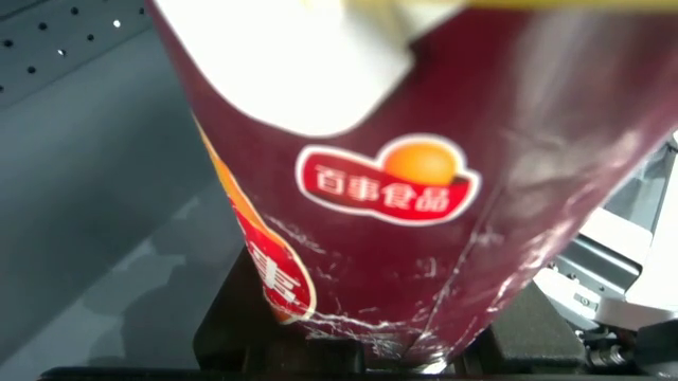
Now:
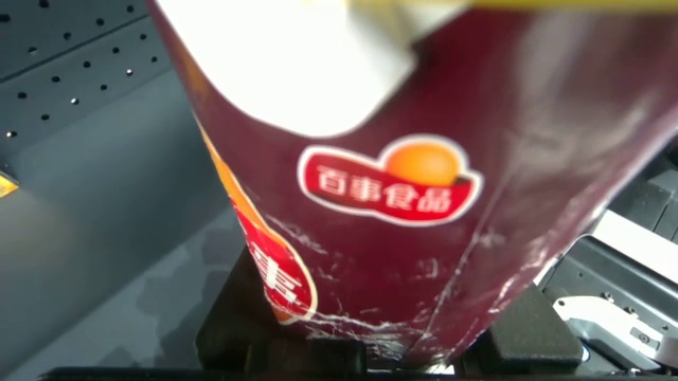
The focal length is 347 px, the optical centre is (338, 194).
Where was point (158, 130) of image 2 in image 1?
[75, 137]
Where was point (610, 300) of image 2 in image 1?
[555, 268]
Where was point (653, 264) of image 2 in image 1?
[590, 232]
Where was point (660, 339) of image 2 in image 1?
[598, 300]
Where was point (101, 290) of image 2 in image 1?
[16, 331]
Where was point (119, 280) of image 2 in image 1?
[39, 317]
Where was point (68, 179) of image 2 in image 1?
out of view
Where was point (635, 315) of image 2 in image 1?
[576, 281]
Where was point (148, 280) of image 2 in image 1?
[77, 312]
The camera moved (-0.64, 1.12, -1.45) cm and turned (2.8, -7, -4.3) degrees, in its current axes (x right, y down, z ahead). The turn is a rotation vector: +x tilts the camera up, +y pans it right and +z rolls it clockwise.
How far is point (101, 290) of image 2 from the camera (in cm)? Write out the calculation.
Match in image 1: (16, 331)
Lens distortion: small
Without the rotation = (16, 331) rotated by (-2.8, 7, 4.3) degrees = (74, 315)
Disparity in x = 74 − 101 = -27 px
Pixels from centre = 74 − 338 = -264 px
Depth = (focal length × move right − pixels from centre × move ahead) / disparity = (347 × (-0.64) − (-264) × (-1.45)) / (-27) = (-222.08 − 382.8) / (-27) = -604.88 / (-27) = 22.4 cm
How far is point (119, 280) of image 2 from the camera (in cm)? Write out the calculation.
Match in image 1: (39, 317)
Lens distortion: small
Without the rotation = (39, 317) rotated by (-2.8, 7, 4.3) degrees = (94, 304)
Disparity in x = 94 − 119 = -25 px
Pixels from centre = 94 − 338 = -244 px
Depth = (focal length × move right − pixels from centre × move ahead) / disparity = (347 × (-0.64) − (-244) × (-1.45)) / (-25) = (-222.08 − 353.8) / (-25) = -575.88 / (-25) = 23.0 cm
